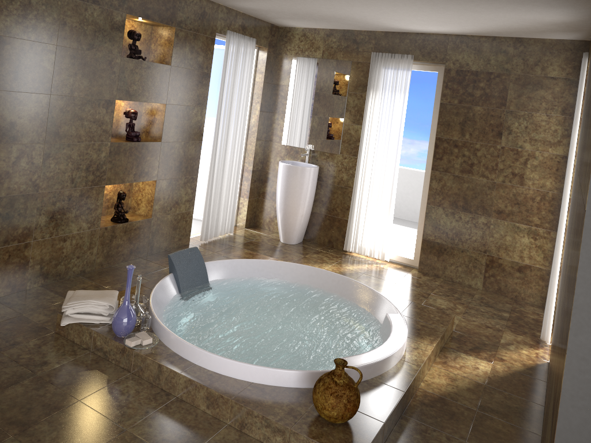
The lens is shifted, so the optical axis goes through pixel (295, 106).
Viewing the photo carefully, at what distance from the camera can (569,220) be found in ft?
10.3

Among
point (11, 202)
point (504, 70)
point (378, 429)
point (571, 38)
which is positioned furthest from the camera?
point (504, 70)

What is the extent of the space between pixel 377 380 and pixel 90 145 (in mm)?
2682

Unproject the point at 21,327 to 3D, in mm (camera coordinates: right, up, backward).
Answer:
(-1690, -1365, -3078)

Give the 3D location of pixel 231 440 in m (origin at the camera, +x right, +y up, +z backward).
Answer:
(-0.30, -1.55, -2.32)

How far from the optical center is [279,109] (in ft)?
20.1

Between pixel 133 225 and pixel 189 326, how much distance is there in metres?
1.50

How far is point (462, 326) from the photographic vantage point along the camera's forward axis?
3.96 m

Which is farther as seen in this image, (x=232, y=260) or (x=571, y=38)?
(x=571, y=38)

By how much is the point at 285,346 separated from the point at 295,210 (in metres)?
2.42

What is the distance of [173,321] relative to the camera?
3.24 meters

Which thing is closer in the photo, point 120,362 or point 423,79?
point 120,362

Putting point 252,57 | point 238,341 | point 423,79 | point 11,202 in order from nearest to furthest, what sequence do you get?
point 238,341
point 11,202
point 252,57
point 423,79

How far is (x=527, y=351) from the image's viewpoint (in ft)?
12.0

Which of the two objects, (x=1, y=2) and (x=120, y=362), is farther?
(x=1, y=2)

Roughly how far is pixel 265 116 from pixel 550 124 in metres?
3.13

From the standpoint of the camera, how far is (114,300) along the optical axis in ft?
10.2

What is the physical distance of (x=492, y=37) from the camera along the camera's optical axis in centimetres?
497

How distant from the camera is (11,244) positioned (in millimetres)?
3468

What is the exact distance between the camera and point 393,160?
17.6ft

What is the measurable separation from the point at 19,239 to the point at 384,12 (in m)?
3.42

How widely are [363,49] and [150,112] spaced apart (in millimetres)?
2426

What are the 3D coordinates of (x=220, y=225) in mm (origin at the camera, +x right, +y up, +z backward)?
(-828, -1319, -5527)
